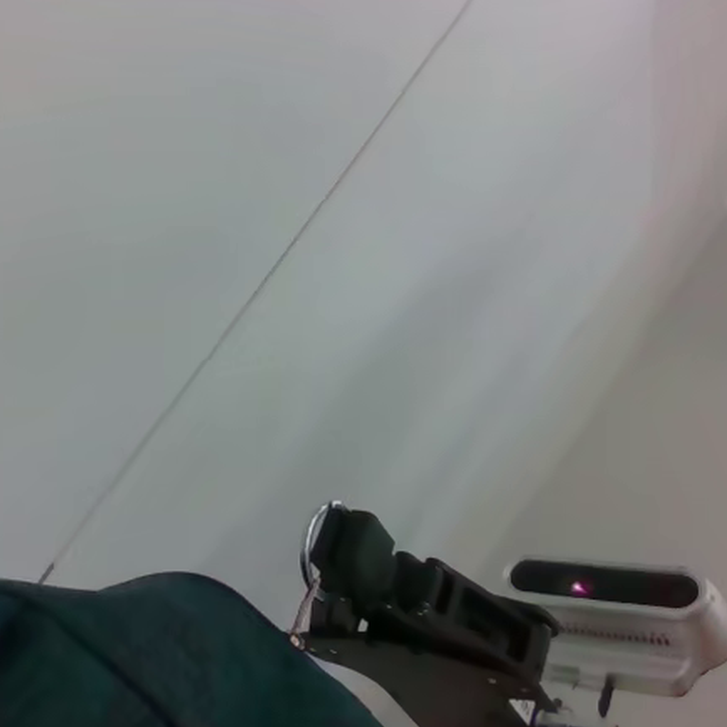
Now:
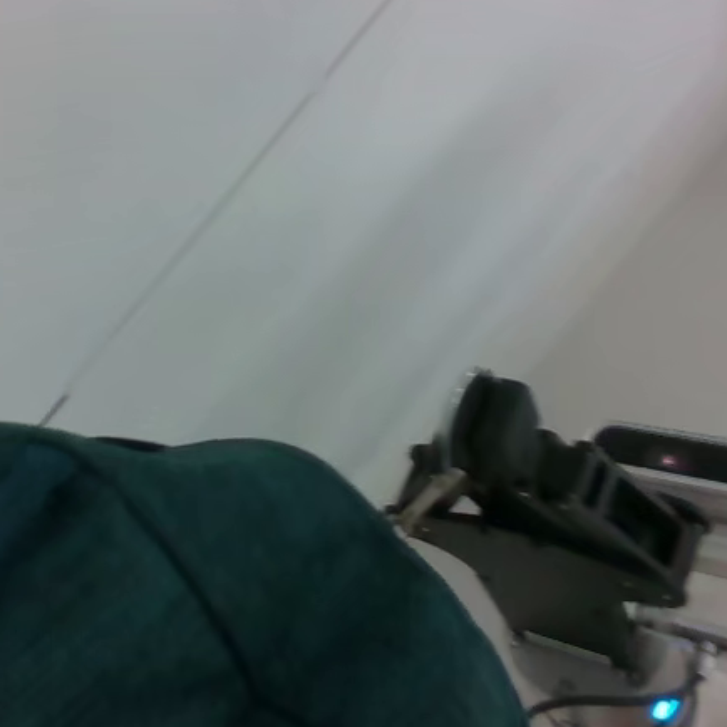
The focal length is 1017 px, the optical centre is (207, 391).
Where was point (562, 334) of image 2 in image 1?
[543, 471]
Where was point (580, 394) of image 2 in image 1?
[567, 530]
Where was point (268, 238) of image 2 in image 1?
[241, 396]
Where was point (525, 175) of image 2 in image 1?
[484, 325]
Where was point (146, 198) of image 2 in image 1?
[123, 367]
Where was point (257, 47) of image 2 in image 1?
[218, 231]
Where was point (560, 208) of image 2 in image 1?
[523, 353]
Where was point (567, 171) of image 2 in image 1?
[525, 320]
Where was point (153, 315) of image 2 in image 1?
[135, 474]
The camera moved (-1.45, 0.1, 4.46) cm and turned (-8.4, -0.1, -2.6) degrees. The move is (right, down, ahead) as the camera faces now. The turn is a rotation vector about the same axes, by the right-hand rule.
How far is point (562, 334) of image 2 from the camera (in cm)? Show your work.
Match in image 1: (543, 471)
Lens distortion: small
With the camera's turn undone = (543, 471) rotated by (8.4, 0.1, 2.6) degrees = (544, 337)
Shift in x = 544 - 562 = -18 px
Pixels from centre = 544 - 207 = 337 px
Depth = (focal length * move right - pixels from centre * move ahead) / shift = (1017 * (-1.45) - 337 * 4.46) / (-18) = (-1474.65 - 1503.02) / (-18) = -2977.67 / (-18) = 165.4 cm
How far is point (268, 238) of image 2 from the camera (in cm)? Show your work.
Match in image 1: (241, 396)
Lens distortion: small
With the camera's turn undone = (241, 396) rotated by (8.4, 0.1, 2.6) degrees = (246, 248)
Shift in x = 246 - 268 = -22 px
Pixels from centre = 246 - 207 = 39 px
Depth = (focal length * move right - pixels from centre * move ahead) / shift = (1017 * (-1.45) - 39 * 4.46) / (-22) = (-1474.65 - 173.94) / (-22) = -1648.59 / (-22) = 74.9 cm
